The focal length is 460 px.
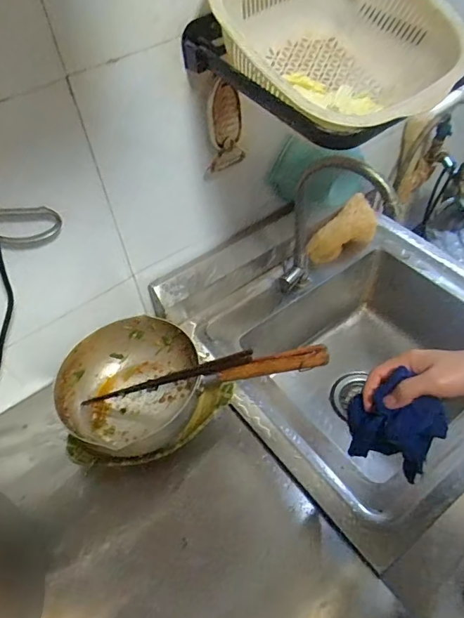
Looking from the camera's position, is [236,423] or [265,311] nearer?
[236,423]

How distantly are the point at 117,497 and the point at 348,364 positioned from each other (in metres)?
0.517

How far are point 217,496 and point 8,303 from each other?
1.193 ft

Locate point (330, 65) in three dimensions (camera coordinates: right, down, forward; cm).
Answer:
(12.8, -31.6, 60.1)

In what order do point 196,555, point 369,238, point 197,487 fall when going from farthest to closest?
point 369,238, point 197,487, point 196,555

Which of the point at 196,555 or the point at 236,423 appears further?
the point at 236,423

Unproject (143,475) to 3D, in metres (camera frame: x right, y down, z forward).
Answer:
(-0.121, 0.227, 0.633)

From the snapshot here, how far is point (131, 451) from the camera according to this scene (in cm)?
59.8

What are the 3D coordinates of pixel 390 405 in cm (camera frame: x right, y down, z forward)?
(16.1, 9.8, 47.0)

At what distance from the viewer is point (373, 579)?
1.719 ft

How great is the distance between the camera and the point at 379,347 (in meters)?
0.919

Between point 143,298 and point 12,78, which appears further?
point 143,298

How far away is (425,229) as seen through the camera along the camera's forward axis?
95.6 cm

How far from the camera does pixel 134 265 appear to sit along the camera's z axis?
70.6cm

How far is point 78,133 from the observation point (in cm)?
52.5

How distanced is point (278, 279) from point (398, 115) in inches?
15.23

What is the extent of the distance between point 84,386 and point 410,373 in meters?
0.460

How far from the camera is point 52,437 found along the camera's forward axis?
0.659 meters

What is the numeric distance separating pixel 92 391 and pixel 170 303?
17.9 centimetres

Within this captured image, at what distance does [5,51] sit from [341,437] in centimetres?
71.8

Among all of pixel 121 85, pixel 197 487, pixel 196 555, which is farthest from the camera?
pixel 197 487

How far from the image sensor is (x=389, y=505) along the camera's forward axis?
573 mm

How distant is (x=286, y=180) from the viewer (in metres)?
0.762
